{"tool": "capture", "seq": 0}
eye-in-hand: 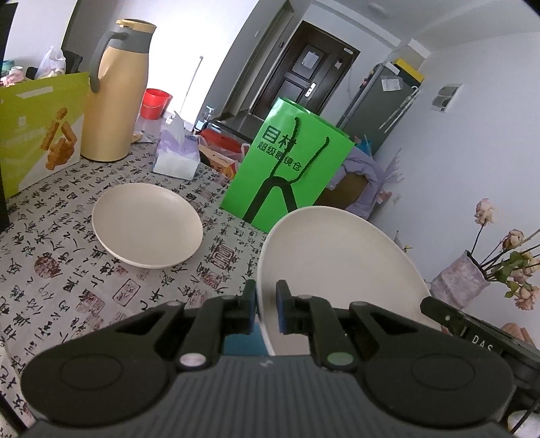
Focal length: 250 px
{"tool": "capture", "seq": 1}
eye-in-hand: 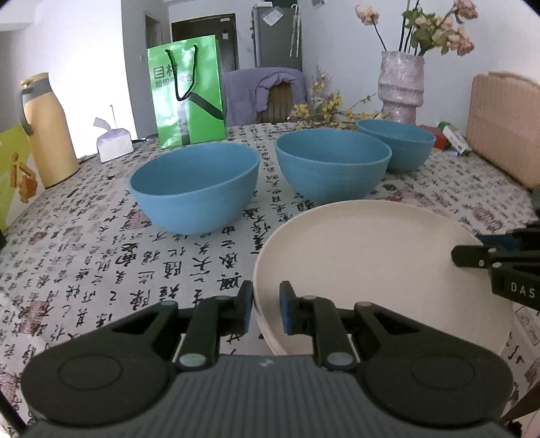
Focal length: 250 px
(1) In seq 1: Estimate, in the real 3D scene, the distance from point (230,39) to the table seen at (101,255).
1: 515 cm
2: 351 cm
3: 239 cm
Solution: 1
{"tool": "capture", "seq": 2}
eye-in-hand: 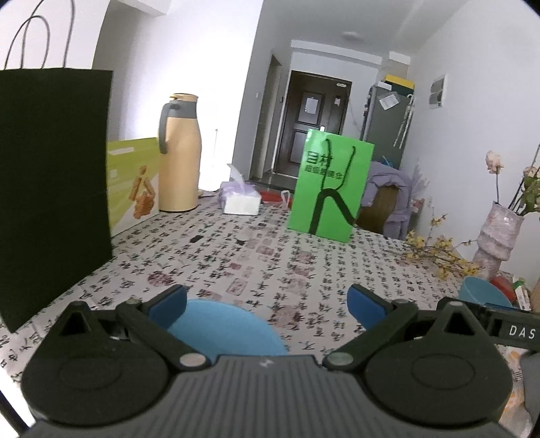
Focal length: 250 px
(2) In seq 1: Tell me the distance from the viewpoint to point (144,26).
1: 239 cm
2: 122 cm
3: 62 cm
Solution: 1
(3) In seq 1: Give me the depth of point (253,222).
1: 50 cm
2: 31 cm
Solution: 2
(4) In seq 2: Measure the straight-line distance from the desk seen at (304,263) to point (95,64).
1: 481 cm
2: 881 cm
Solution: 1
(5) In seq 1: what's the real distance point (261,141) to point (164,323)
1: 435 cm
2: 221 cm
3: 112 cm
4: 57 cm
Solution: 4
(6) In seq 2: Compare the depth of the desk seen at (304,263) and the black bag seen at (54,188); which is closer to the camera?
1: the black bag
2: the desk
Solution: 1
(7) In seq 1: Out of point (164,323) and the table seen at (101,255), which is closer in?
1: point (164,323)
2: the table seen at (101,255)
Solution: 1
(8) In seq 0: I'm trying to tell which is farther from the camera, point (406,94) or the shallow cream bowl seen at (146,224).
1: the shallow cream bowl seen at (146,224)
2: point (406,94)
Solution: 2
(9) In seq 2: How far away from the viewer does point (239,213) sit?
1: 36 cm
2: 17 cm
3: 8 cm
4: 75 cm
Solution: 4
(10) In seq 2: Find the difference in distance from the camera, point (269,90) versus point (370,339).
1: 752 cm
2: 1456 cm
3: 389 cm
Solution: 3
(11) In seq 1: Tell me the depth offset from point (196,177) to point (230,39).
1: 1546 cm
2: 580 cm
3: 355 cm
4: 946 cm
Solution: 3
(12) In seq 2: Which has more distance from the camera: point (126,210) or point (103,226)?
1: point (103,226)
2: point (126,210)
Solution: 2
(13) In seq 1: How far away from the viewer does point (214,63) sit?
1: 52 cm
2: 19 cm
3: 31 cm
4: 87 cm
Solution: 1
